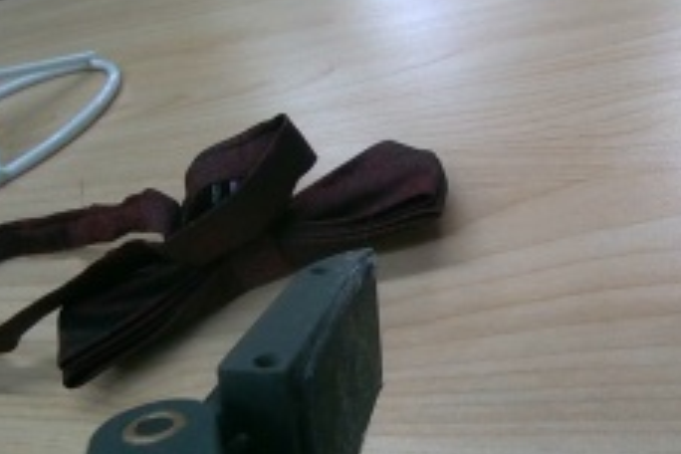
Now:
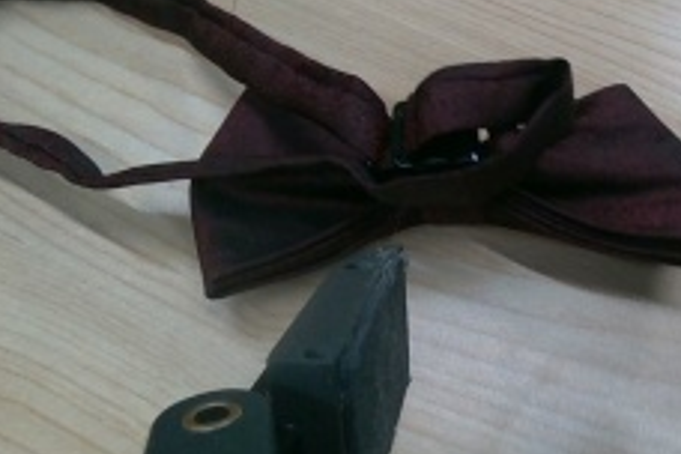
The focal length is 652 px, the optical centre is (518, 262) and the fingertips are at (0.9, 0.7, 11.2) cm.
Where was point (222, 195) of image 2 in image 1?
[83, 316]
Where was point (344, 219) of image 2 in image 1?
[167, 292]
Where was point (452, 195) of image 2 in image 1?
[229, 235]
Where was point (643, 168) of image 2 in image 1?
[391, 172]
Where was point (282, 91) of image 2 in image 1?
[114, 228]
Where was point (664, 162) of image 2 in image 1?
[407, 162]
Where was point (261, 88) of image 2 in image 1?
[103, 236]
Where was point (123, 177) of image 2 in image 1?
[11, 330]
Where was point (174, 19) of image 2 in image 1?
[63, 238]
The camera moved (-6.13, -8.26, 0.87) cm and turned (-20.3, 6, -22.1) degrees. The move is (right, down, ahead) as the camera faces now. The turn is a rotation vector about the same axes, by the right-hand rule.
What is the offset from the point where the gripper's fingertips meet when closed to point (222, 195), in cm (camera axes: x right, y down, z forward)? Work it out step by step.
Match in image 1: (83, 316)
Lens distortion: small
Without the rotation = (83, 316) rotated by (20.3, -6, 22.1) degrees = (-5, -137)
Shift in y = -137 - 195 = -332 px
Pixels from centre = -137 - 262 = -399 px
Depth = (focal length * move down - pixels from centre * move ahead) / shift = (652 * (-8.26) - (-399) * 0.87) / (-332) = (-5385.52 - (-347.13)) / (-332) = -5038.39 / (-332) = 15.2 cm
Right of the camera = (x - centre x) * depth / focal length = (222 - 518) * 15.2 / 652 = -6.9 cm
Down from the camera = (y - centre y) * depth / focal length = (195 - 262) * 15.2 / 652 = -1.6 cm
From the fingertips = (right, down, depth) - fingertips = (-6.9, -1.6, 15.2) - (0.9, 0.7, 11.2) = (-7.8, -2.3, 4.0) cm
If I closed now, would that point be between the fingertips? no
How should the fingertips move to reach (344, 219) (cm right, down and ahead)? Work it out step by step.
Match in image 1: (167, 292)
Lens distortion: small
Without the rotation = (167, 292) rotated by (20.3, -6, 22.1) degrees = (102, -122)
Shift in y = -122 - 219 = -341 px
Pixels from centre = -122 - 262 = -384 px
Depth = (focal length * move down - pixels from centre * move ahead) / shift = (652 * (-8.26) - (-384) * 0.87) / (-341) = (-5385.52 - (-334.08)) / (-341) = -5051.44 / (-341) = 14.8 cm
Right of the camera = (x - centre x) * depth / focal length = (344 - 518) * 14.8 / 652 = -3.9 cm
Down from the camera = (y - centre y) * depth / focal length = (219 - 262) * 14.8 / 652 = -1.0 cm
From the fingertips = (right, down, depth) - fingertips = (-3.9, -1.0, 14.8) - (0.9, 0.7, 11.2) = (-4.8, -1.7, 3.6) cm
If I closed now, would that point be between the fingertips? no
